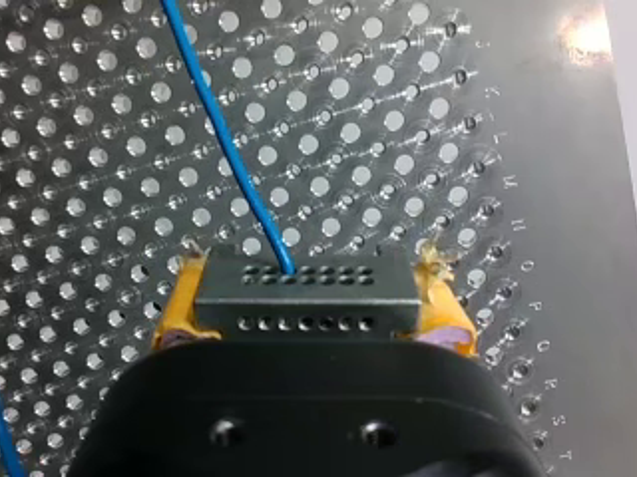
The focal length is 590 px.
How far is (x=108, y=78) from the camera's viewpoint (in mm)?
277

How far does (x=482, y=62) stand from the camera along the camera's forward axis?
0.849 ft

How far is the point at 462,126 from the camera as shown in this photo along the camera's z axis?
10.46 inches

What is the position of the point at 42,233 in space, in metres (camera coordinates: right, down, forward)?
(-0.139, -0.003, 0.299)

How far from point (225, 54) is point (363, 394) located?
0.22 meters

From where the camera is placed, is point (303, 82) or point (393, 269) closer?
point (393, 269)

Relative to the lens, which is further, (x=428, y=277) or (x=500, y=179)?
(x=500, y=179)

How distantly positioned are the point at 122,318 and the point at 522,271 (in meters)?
0.20

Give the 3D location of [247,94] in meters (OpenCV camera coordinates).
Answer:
(-0.032, -0.066, 0.272)

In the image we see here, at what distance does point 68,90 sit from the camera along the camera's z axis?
28.1 centimetres

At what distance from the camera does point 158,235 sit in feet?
0.96

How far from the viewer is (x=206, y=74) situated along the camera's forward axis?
0.27 m

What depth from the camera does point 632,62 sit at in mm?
256

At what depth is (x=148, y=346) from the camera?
1.007ft

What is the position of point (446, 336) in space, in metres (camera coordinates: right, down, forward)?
(0.025, 0.019, 0.117)

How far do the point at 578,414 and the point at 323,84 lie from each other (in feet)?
0.65

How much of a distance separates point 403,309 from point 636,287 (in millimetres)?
207

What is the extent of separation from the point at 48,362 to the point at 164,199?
114mm

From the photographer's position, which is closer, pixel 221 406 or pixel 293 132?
pixel 221 406

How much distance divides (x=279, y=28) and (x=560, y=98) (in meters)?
0.12

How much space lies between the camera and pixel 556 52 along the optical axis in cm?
25.5

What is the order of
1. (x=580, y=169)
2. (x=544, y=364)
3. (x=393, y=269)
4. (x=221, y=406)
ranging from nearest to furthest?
(x=221, y=406)
(x=393, y=269)
(x=580, y=169)
(x=544, y=364)

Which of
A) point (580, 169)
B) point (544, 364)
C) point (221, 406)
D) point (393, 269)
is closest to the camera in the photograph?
point (221, 406)
